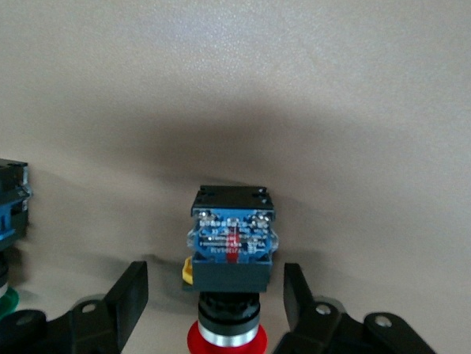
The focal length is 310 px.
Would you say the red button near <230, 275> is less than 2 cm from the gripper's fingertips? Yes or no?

No

